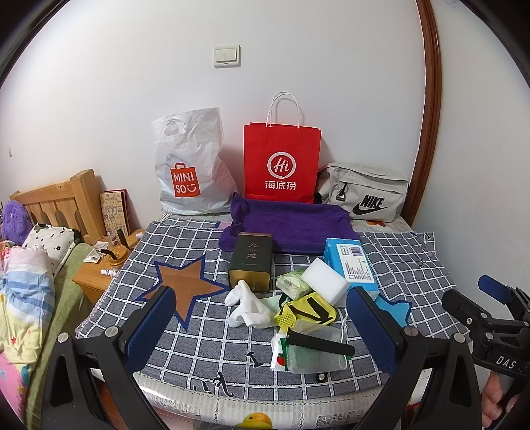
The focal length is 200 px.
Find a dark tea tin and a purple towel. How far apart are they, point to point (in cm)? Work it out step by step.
Dark tea tin: pixel (251, 261), depth ≈ 38.2 cm
Purple towel: pixel (291, 224), depth ≈ 60.2 cm
Gap in the image plane ≈ 13.2 cm
Depth gap = 60.2 - 38.2 = 22.0 cm
Distance = √(gap in the image plane² + depth gap²) = √(13.2² + 22.0²) = 25.7 cm
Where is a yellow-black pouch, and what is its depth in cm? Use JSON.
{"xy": [307, 311], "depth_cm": 34.2}
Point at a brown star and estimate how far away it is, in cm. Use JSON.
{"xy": [185, 287], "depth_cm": 39.1}
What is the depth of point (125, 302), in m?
0.330
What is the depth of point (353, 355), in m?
0.277
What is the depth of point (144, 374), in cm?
22.1
